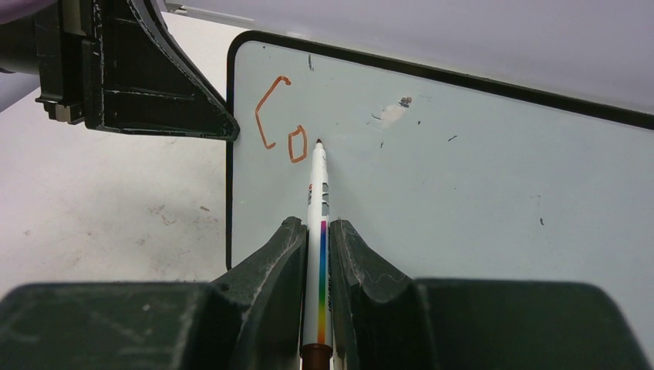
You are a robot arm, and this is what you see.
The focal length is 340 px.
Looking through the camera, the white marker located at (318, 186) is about 17 cm away.
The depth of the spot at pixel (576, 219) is 16 cm.
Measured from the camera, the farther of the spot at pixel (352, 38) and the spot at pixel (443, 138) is the spot at pixel (352, 38).
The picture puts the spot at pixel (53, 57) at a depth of 17 cm.
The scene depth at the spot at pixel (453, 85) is 17 cm.
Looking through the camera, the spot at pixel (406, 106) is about 18 cm away.
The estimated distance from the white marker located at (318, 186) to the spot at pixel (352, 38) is 50 cm.
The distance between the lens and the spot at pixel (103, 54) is 18 cm.
